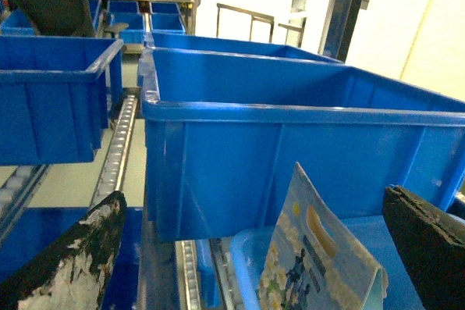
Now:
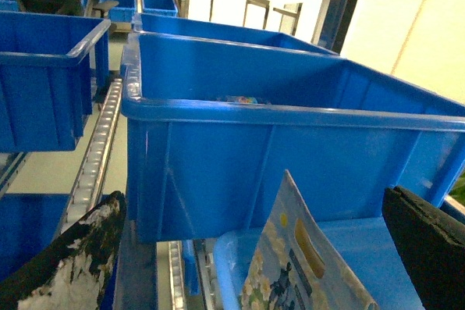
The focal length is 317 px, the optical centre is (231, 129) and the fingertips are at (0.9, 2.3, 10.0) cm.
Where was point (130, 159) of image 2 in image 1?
[149, 160]
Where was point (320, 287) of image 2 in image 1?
[333, 265]
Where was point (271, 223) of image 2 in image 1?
[284, 215]
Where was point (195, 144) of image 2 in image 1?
[210, 143]
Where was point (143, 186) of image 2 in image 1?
[162, 185]
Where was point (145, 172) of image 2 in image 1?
[164, 171]
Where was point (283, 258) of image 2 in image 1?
[297, 245]
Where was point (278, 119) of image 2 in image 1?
[287, 118]
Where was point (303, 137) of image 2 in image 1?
[312, 135]
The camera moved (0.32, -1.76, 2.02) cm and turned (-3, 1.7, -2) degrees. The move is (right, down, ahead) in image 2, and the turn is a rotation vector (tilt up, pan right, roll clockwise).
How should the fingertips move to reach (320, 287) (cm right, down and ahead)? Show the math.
Match in image 1: (333, 265)
Lens distortion: small
Corrected for the turn = (333, 265) rotated by (3, -1.7, 2) degrees = (316, 248)
Disparity in y = 248 - 287 = -39 px
Pixels from centre = 248 - 129 = 119 px
Depth = (focal length * move down - pixels from centre * move ahead) / disparity = (317 * (-1.76) - 119 * 2.02) / (-39) = (-557.92 - 240.38) / (-39) = -798.3 / (-39) = 20.5 cm
Right of the camera = (x - centre x) * depth / focal length = (320 - 231) * 20.5 / 317 = 5.8 cm
Down from the camera = (y - centre y) * depth / focal length = (287 - 129) * 20.5 / 317 = 10.2 cm
From the fingertips = (right, down, depth) - fingertips = (5.8, 10.2, 20.5) - (0.9, 2.3, 10.0) = (4.9, 7.9, 10.5) cm
Is that point where the fingertips would close? no
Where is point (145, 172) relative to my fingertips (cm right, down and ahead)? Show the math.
Match in image 1: (164, 171)
Lens distortion: small
Corrected for the turn = (164, 171) rotated by (3, -1.7, 2) degrees = (153, 152)
Disparity in y = 152 - 172 = -20 px
Pixels from centre = 152 - 129 = 23 px
Depth = (focal length * move down - pixels from centre * move ahead) / disparity = (317 * (-1.76) - 23 * 2.02) / (-20) = (-557.92 - 46.46) / (-20) = -604.38 / (-20) = 30.2 cm
Right of the camera = (x - centre x) * depth / focal length = (145 - 231) * 30.2 / 317 = -8.2 cm
Down from the camera = (y - centre y) * depth / focal length = (172 - 129) * 30.2 / 317 = 4.1 cm
From the fingertips = (right, down, depth) - fingertips = (-8.2, 4.1, 30.2) - (0.9, 2.3, 10.0) = (-9.1, 1.8, 20.2) cm
Is that point where the fingertips would close? no
